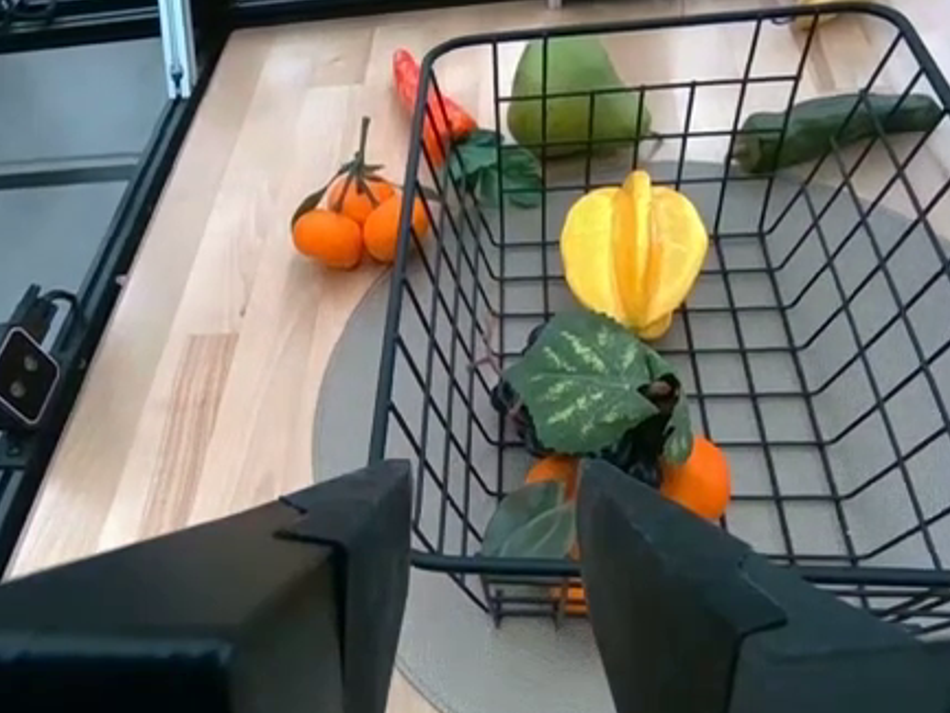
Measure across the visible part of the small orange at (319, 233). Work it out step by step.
True size ≈ 4.2 cm
Edges: (294, 224), (361, 250)
Size in pixels = √((361 − 294)² + (250 − 224)²) = 72 px
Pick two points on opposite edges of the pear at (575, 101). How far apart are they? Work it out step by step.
True size ≈ 6.6 cm
Edges: (567, 38), (582, 149)
Size in pixels = √((582 − 567)² + (149 − 38)²) = 112 px
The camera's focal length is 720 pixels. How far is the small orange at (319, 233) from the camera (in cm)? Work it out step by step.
Distance = focal length × true size / size in pixels = 720 × 4.2 / 72 = 42.0 cm
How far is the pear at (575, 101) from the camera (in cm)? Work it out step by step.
Distance = focal length × true size / size in pixels = 720 × 6.6 / 112 = 42.4 cm
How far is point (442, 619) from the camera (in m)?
0.299
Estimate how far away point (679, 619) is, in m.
0.070
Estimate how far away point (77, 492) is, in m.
0.372
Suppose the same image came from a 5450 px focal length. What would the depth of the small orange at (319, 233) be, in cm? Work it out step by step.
Distance = focal length × true size / size in pixels = 5450 × 4.2 / 72 = 317.9 cm
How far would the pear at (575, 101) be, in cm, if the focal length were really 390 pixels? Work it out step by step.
Distance = focal length × true size / size in pixels = 390 × 6.6 / 112 = 23.0 cm
